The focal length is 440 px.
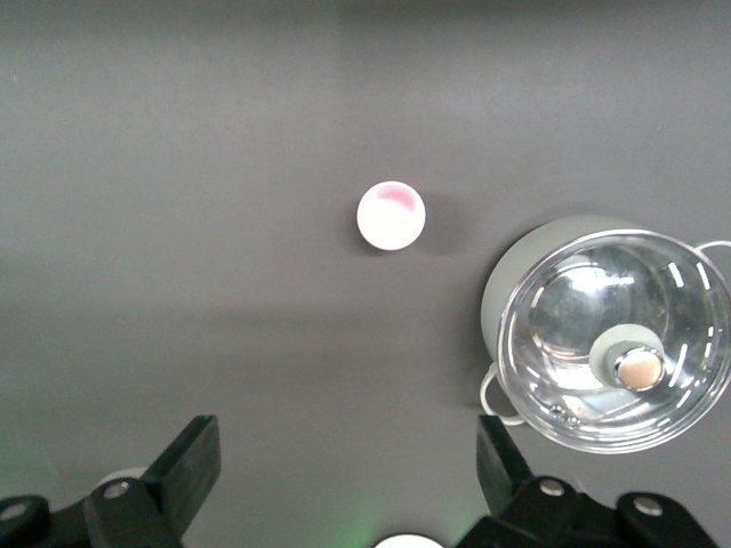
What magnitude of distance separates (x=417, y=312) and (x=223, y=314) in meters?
0.28

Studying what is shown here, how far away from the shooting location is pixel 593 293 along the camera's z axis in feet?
1.78

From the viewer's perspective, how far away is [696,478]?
617 mm

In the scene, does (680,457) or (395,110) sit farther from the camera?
(680,457)

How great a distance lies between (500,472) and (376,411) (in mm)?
552

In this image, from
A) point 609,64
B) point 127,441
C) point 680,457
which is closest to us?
point 609,64

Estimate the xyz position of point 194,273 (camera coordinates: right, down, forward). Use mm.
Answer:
(-249, -3, 632)

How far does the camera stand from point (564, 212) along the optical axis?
56.0 cm

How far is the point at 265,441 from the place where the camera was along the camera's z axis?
680 millimetres

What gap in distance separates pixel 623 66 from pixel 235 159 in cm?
49.2

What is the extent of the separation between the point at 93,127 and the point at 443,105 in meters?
0.47

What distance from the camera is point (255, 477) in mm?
698

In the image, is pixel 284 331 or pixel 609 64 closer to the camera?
pixel 609 64

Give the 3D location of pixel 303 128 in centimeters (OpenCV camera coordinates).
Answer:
(-8.5, -19.1, 57.2)

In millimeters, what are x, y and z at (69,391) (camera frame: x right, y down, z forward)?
(-478, 184, 699)

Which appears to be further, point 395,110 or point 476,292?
point 476,292

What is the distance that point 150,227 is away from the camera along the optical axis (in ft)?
2.05

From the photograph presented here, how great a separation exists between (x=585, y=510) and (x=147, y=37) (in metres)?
0.68

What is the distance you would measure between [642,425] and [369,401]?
1.124ft

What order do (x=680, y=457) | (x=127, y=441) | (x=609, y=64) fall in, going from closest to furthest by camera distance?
(x=609, y=64) → (x=680, y=457) → (x=127, y=441)

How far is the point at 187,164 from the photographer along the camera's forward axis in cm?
59.9

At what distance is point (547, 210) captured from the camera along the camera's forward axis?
56.1 cm

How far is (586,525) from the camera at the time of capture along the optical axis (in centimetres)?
9.7
